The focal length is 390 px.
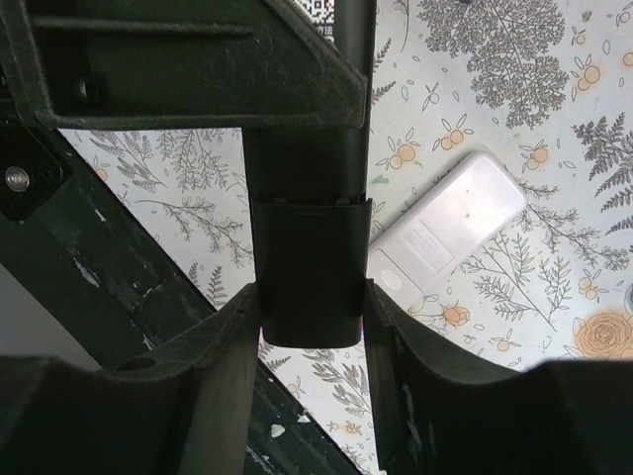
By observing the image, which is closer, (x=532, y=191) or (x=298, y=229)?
(x=298, y=229)

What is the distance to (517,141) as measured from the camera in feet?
0.898

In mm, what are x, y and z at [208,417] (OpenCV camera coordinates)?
(-20, 32, 71)

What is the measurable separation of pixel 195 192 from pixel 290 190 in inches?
7.78

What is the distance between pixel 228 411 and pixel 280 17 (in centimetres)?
9.4

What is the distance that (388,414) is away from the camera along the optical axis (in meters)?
0.093

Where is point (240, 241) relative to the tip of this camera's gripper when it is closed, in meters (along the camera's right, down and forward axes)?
(-0.059, -0.019, 0.159)

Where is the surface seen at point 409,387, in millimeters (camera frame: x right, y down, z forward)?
(17, 27, 71)

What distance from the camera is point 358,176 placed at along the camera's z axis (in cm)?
12.3

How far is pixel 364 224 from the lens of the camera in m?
0.133

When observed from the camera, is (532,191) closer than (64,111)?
No

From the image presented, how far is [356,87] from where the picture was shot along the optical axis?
0.335ft

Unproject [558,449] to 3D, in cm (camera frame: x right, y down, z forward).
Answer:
(2.1, 1.8, 3.4)

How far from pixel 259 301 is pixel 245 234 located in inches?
6.78

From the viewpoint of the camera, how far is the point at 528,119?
0.270 meters

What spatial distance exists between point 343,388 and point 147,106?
28.7cm

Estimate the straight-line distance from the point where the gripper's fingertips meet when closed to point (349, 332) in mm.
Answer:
22

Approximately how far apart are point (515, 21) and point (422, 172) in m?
0.115

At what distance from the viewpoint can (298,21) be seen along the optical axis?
0.095 metres

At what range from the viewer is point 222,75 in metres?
0.102

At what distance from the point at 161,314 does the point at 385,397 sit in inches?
11.04

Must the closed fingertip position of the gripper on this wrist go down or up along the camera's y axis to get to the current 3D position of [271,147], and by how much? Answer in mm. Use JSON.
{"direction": "up", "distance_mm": 48}

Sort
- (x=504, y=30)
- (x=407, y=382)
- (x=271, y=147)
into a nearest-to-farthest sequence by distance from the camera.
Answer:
(x=407, y=382)
(x=271, y=147)
(x=504, y=30)

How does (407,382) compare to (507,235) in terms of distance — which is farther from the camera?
(507,235)

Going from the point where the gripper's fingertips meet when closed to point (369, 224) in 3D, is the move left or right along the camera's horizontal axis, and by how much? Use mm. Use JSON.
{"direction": "right", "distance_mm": 20}

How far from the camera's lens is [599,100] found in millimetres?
263

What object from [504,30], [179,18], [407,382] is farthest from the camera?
[504,30]
